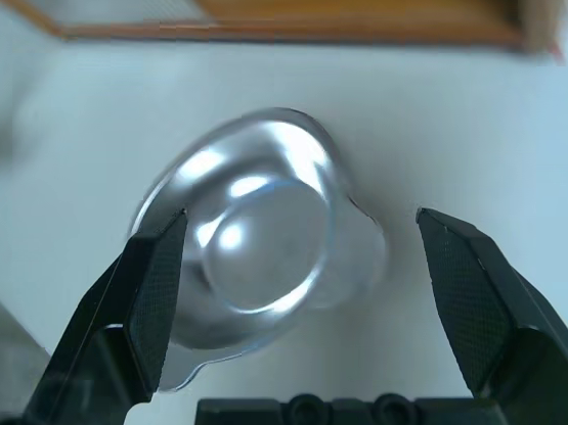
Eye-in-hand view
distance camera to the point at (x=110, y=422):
69 millimeters.
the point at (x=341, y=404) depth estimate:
65 millimeters.
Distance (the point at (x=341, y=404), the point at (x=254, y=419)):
14 millimeters.
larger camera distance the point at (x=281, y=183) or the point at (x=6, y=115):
The point at (x=6, y=115).
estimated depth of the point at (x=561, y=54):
178 millimeters.
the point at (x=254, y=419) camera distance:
63 millimeters.
